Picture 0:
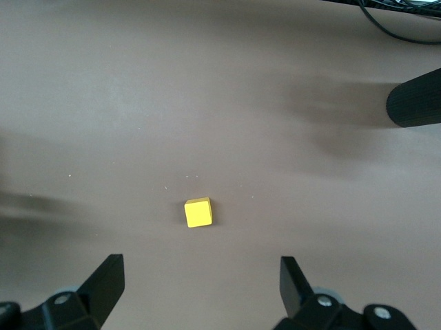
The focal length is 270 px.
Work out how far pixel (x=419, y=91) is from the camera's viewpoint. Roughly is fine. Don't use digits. eighteen inches
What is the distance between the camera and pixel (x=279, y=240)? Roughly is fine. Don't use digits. twenty-three inches
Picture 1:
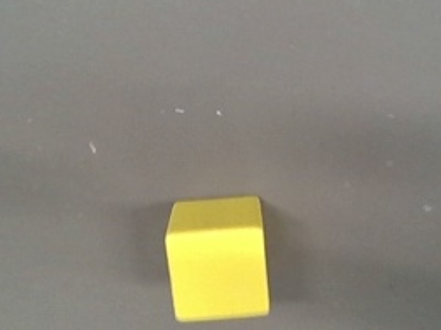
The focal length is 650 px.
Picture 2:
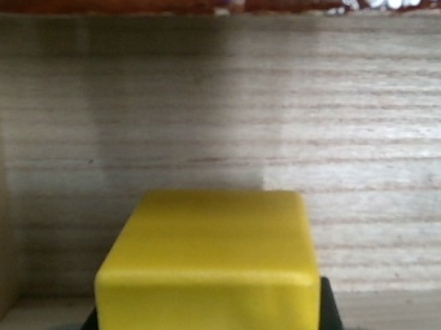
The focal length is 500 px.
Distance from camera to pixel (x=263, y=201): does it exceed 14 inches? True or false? false
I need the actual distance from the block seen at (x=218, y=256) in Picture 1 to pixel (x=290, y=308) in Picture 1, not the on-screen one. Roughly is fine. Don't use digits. three inches
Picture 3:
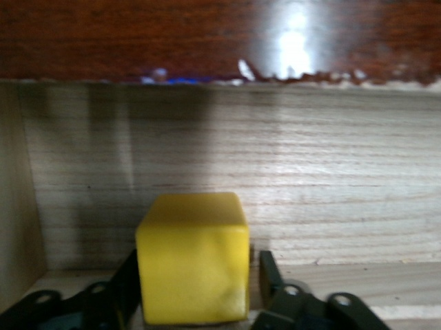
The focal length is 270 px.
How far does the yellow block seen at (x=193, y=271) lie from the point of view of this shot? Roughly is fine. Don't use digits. five inches
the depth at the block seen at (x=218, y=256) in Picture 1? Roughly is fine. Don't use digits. thirteen inches
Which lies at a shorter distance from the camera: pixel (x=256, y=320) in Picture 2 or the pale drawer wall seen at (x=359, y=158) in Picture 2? pixel (x=256, y=320) in Picture 2
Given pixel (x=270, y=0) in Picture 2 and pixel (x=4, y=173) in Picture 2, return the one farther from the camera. pixel (x=4, y=173) in Picture 2
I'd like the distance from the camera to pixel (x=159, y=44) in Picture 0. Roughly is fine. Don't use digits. twenty-three inches
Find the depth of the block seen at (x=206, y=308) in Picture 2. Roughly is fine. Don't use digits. five inches
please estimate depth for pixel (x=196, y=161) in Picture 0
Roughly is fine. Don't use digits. twenty-three inches
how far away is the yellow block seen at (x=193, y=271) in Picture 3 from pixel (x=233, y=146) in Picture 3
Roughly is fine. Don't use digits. three inches
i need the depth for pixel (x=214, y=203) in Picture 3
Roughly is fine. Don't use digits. six inches
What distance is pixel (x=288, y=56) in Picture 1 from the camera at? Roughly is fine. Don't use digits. fourteen inches
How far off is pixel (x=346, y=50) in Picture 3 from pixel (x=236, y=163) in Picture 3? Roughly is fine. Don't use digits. four inches
